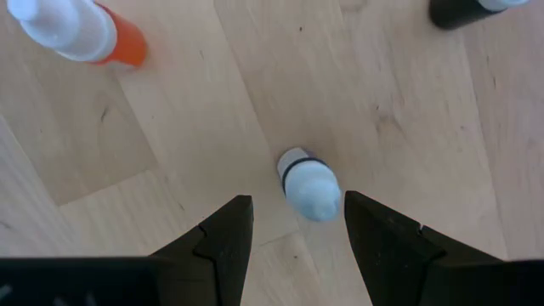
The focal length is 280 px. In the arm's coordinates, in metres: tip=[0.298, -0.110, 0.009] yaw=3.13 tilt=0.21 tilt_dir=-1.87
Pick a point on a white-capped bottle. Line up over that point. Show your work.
White-capped bottle: at (309, 184)
Where the gripper would land: (299, 201)
Error right in the image ≈ 0.000 m
Error up in the image ≈ 0.014 m
Image right, in the arm's axes = (cos(yaw), sin(yaw)) = (cos(3.13), sin(3.13)) = (-1.000, 0.012)
Image up, in the arm's axes = (-sin(yaw), cos(yaw)) = (-0.012, -1.000)
Move = error right × image right + error up × image up = 0.000 × (-1.000, 0.012) + 0.014 × (-0.012, -1.000) = (0.000, -0.014) m
New position = tip + move = (0.298, -0.110) + (0.000, -0.014) = (0.298, -0.124) m
Length of the move = √(0.000² + (-0.014)²) = 0.014 m
Already lined up (within 0.02 m)? 0.014 < 0.02, so yes
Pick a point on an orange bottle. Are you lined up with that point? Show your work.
Orange bottle: at (85, 34)
Where the gripper would land: (299, 201)
Error right in the image ≈ -0.061 m
Error up in the image ≈ 0.055 m
Image right, in the arm's axes = (cos(yaw), sin(yaw)) = (cos(3.13), sin(3.13)) = (-1.000, 0.012)
Image up, in the arm's axes = (-sin(yaw), cos(yaw)) = (-0.012, -1.000)
Move = error right × image right + error up × image up = -0.061 × (-1.000, 0.012) + 0.055 × (-0.012, -1.000) = (0.060, -0.056) m
New position = tip + move = (0.298, -0.110) + (0.060, -0.056) = (0.358, -0.166) m
Length of the move = √(0.060² + (-0.056)²) = 0.082 m
Lined up (within 0.02 m)? 0.082 ≥ 0.02, so no
